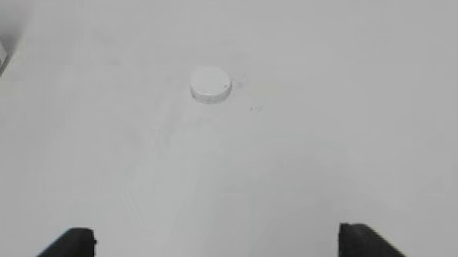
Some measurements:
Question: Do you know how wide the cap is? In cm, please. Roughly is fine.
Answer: 4

